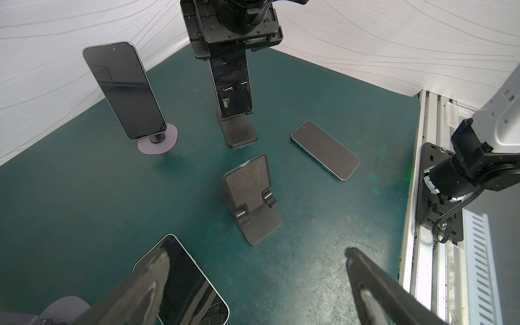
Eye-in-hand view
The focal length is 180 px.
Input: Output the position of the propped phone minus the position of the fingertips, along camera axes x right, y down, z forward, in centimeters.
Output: (-22.1, -15.7, 20.9)
